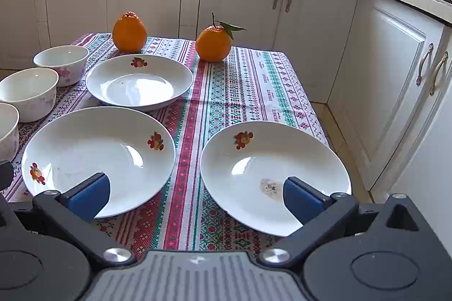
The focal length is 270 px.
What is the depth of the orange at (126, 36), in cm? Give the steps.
Physical size ~ 8.0 cm
Edge pixels: (116, 47), (142, 22)
Size in pixels = sqrt((142 - 116)**2 + (47 - 22)**2) = 36 px
Distance from the camera = focal length * physical size / size in pixels = 270 * 8.0 / 36 = 60.0 cm
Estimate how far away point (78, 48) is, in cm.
48.5
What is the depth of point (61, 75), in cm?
42.0
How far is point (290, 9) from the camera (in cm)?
113.6
